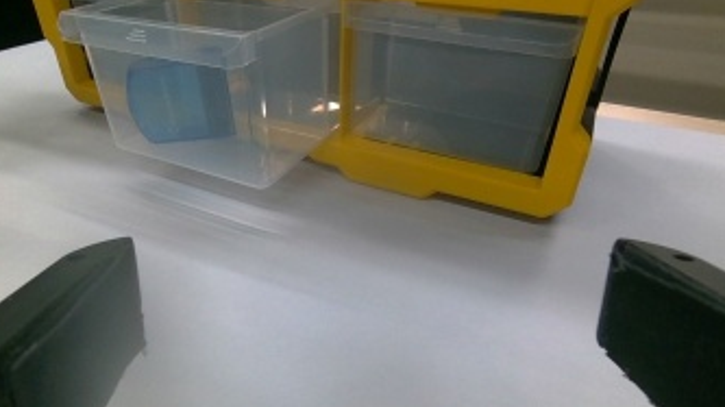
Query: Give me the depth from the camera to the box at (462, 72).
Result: 24.9 cm
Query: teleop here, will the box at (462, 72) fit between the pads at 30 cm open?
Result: Yes
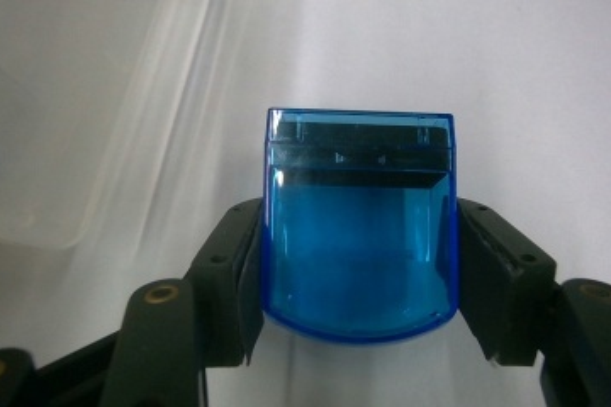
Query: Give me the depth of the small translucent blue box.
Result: 8.1 cm
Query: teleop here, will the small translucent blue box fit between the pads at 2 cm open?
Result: No
